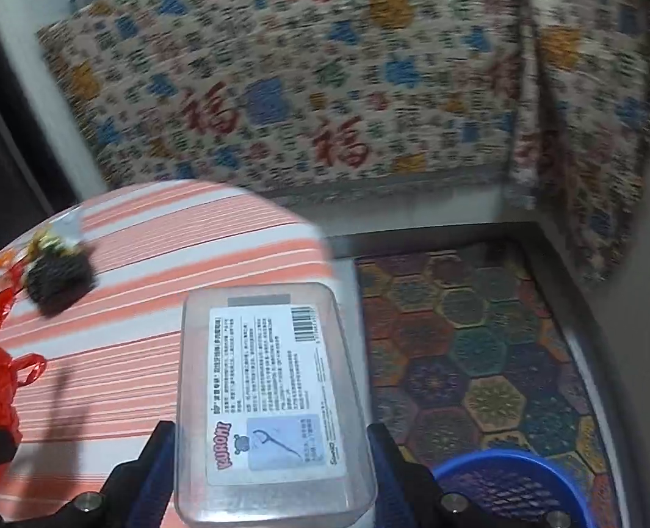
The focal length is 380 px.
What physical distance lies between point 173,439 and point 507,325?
2.719 ft

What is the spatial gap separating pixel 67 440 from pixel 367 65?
2.376 ft

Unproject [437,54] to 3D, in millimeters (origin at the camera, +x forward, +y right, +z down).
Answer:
(626, 227, -410)

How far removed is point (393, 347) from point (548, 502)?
0.475m

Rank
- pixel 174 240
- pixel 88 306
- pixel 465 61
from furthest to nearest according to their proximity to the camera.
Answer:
pixel 465 61 > pixel 174 240 > pixel 88 306

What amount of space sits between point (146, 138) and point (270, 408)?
0.782m

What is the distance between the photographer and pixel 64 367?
248mm

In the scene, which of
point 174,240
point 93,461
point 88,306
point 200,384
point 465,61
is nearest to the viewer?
point 200,384

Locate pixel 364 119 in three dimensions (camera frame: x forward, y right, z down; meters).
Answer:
(0.721, 0.085, -0.293)

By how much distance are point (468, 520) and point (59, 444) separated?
25.9cm

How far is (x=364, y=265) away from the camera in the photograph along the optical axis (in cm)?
97.9

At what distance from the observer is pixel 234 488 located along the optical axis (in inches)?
3.03

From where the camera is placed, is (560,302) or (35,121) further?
(560,302)

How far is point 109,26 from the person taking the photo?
542mm

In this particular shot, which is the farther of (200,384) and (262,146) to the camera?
(262,146)

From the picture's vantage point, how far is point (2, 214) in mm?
727

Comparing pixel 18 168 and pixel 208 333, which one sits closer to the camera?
pixel 208 333

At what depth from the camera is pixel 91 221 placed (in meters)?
0.445

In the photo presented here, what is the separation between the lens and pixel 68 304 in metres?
0.312

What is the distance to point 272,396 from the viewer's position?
3.82 inches

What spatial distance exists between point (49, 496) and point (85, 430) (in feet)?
0.181

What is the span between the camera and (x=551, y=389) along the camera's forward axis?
2.087 ft

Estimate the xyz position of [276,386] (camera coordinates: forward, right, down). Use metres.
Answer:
(0.099, -0.013, 0.034)
